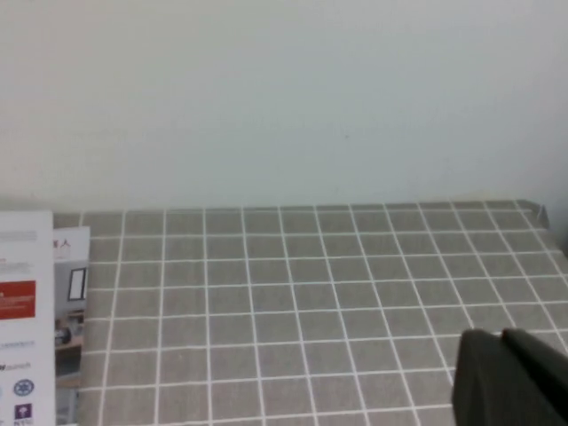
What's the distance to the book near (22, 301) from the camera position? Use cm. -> 53.8 centimetres
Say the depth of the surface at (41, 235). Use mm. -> 606 millimetres
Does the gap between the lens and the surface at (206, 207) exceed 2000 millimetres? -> Nope
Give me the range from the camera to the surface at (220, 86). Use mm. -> 563 millimetres
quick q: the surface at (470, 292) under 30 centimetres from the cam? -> Nope
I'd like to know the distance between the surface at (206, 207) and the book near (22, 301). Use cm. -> 24.0 centimetres
